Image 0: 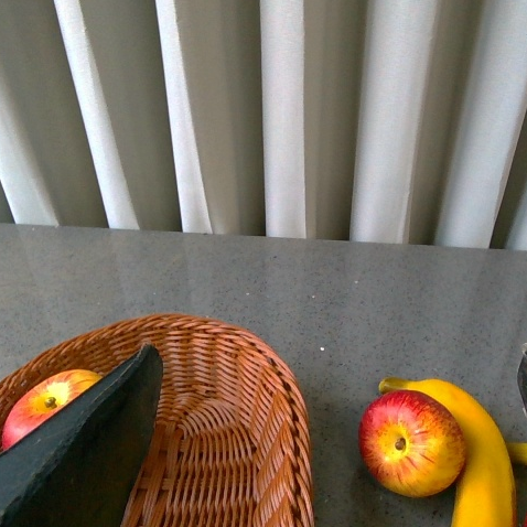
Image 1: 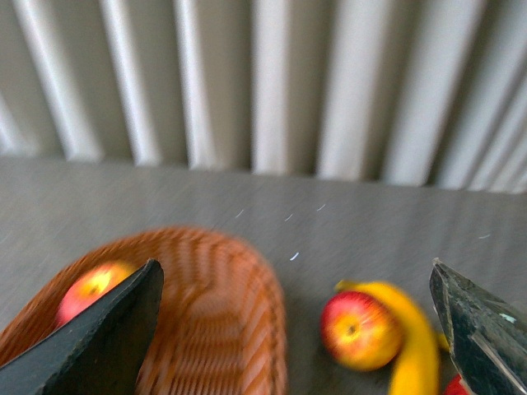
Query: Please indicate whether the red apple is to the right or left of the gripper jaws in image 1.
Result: right
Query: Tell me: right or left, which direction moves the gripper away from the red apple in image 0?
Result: left
